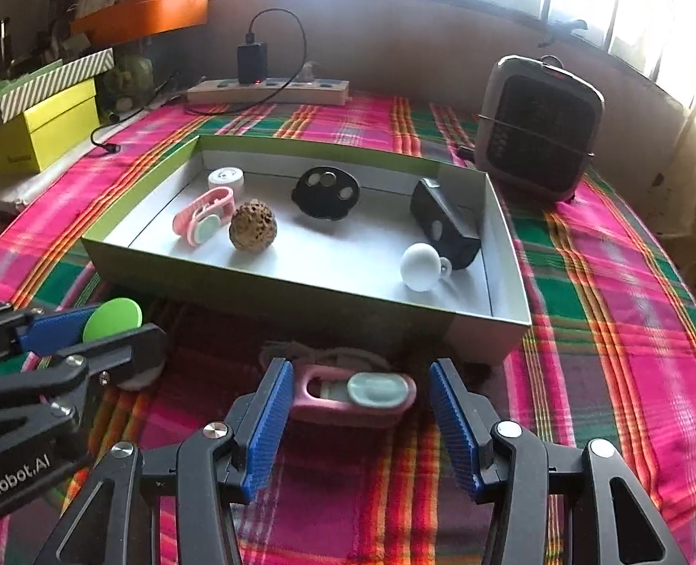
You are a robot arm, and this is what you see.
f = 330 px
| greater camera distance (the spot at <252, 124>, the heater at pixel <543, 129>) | The spot at <252, 124> |
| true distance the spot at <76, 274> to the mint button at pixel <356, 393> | 207 mm |
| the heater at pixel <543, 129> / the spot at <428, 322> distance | 239 mm |
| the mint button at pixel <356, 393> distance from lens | 122 mm |
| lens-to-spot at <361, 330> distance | 145 mm |
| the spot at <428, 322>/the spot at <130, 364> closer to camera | The spot at <130, 364> |
